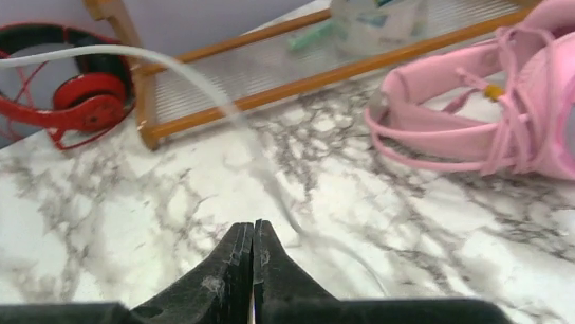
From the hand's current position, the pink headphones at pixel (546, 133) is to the right.
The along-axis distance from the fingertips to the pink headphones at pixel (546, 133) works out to 10.8 cm.
